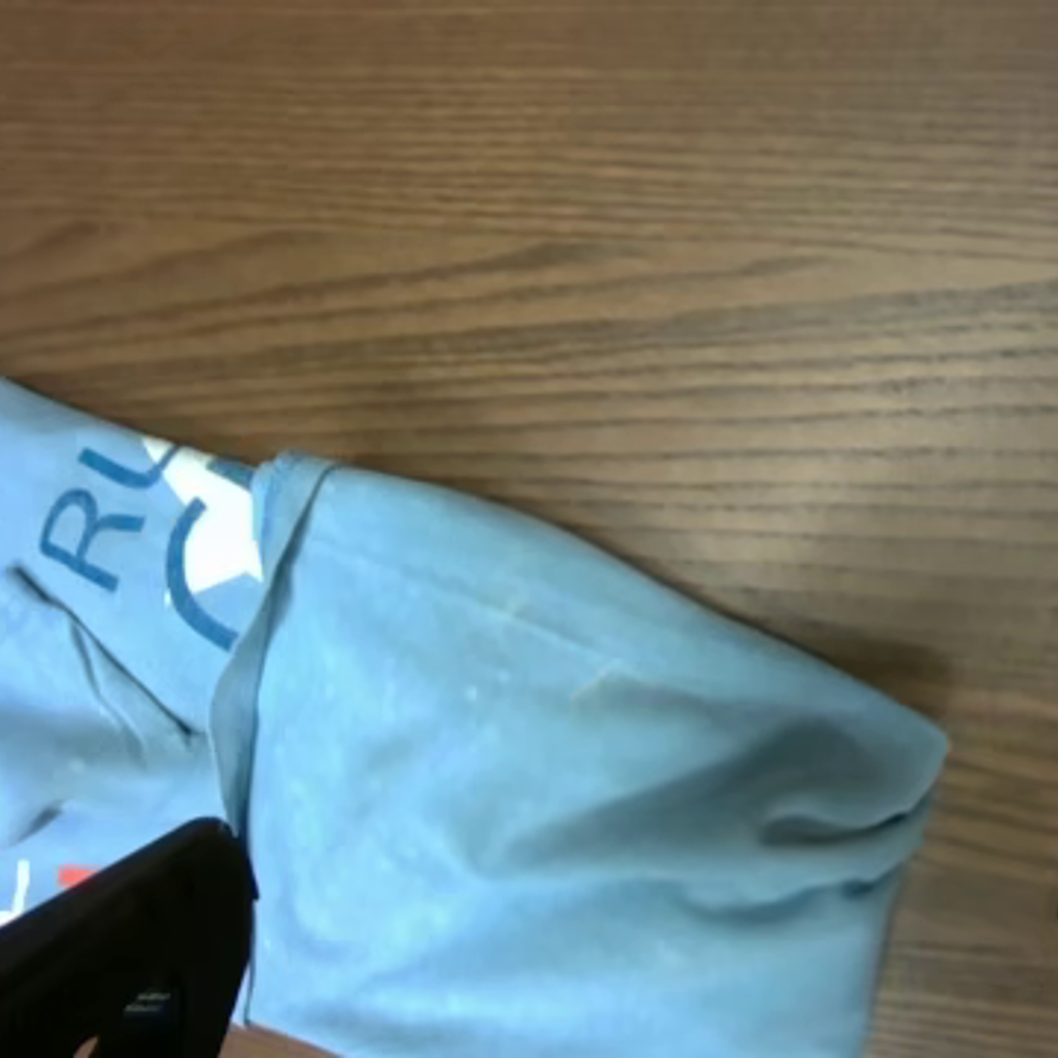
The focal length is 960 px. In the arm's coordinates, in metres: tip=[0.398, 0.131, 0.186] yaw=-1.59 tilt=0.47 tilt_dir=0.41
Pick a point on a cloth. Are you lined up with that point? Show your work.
Cloth: pixel (86, 633)
Where the gripper would land: (792, 643)
Offset right in the picture ≈ -0.239 m
Offset up in the picture ≈ -0.004 m
Picture right, in the arm's axes = (cos(yaw), sin(yaw)) = (cos(-1.59), sin(-1.59)) = (-0.019, -1.000)
Picture up, in the arm's axes = (-sin(yaw), cos(yaw)) = (1.000, -0.019)
Move = offset right × picture right + offset up × picture up = -0.239 × (-0.019, -1.000) + (-0.004) × (1.000, -0.019) = (0.001, 0.239) m
New position = tip + move = (0.398, 0.131) + (0.001, 0.239) = (0.399, 0.370) m
Length of the move = √(0.001² + 0.239²) = 0.239 m
Lined up (within 0.02 m)? 0.239 ≥ 0.02, so no
